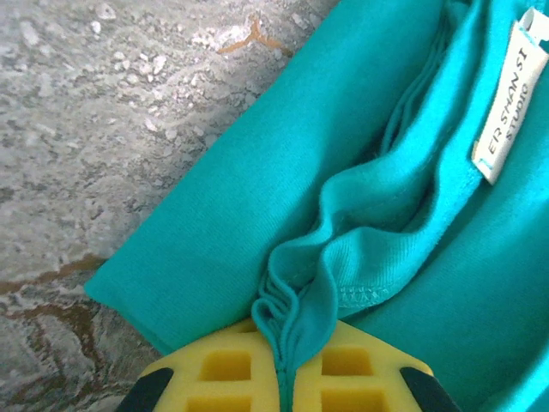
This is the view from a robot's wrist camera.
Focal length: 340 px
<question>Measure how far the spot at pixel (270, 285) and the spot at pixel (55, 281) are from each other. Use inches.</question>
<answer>1.7 inches</answer>
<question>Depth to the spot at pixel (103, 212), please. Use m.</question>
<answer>0.070 meters</answer>
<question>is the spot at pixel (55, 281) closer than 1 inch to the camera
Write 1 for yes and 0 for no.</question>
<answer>0</answer>
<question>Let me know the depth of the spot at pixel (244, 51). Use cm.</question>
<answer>8.0 centimeters</answer>
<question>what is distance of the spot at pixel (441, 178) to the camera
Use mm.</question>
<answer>75 millimeters</answer>
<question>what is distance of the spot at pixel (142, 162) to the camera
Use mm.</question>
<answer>72 millimeters</answer>
